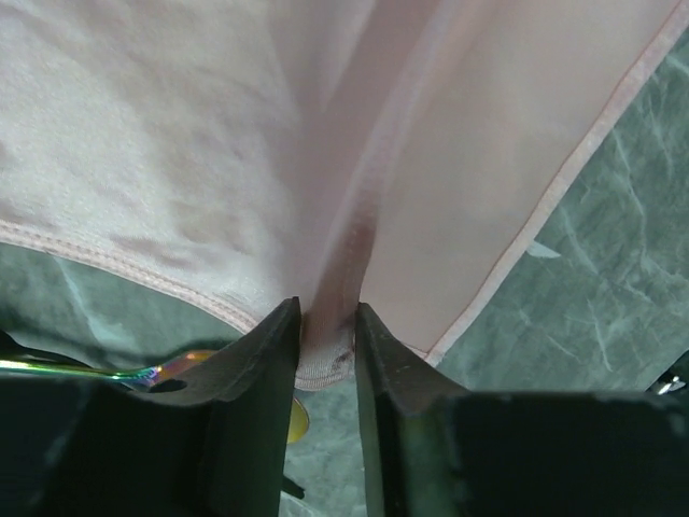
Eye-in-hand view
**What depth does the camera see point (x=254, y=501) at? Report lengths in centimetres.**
~8.2cm.

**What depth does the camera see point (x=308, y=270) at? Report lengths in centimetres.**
~17.0cm.

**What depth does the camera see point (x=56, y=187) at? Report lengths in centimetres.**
~14.6cm.

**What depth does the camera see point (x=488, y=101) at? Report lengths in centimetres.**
~14.8cm.

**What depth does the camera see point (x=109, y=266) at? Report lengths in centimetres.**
~16.1cm.

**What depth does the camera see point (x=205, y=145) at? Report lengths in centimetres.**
~14.5cm.

